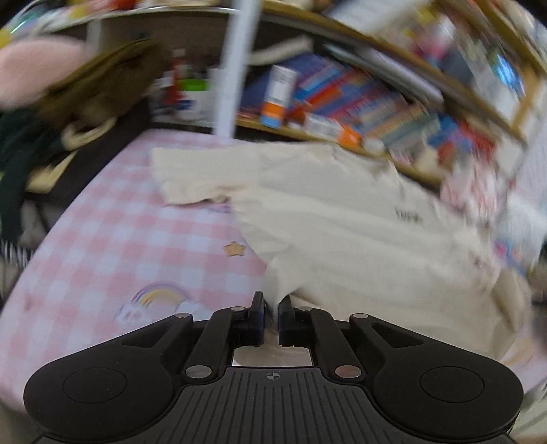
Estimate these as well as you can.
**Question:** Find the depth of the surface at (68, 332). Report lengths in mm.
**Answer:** 179 millimeters

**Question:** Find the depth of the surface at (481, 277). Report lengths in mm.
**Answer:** 411 millimeters

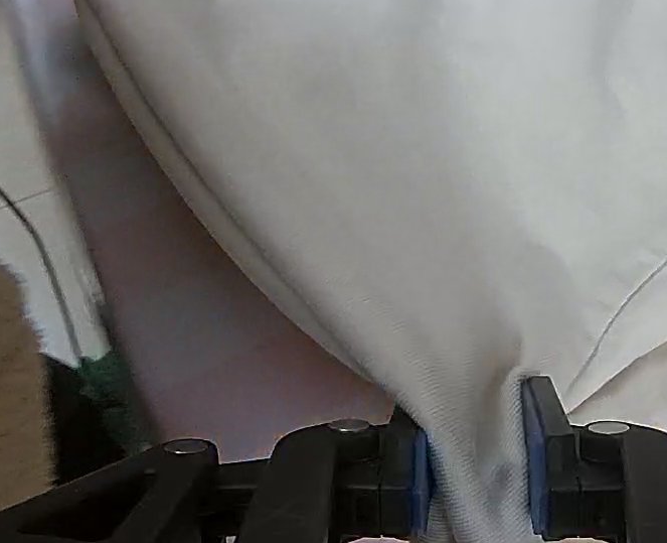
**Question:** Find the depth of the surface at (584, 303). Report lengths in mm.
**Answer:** 186 millimeters

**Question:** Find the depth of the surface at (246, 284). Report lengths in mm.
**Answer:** 207 millimeters

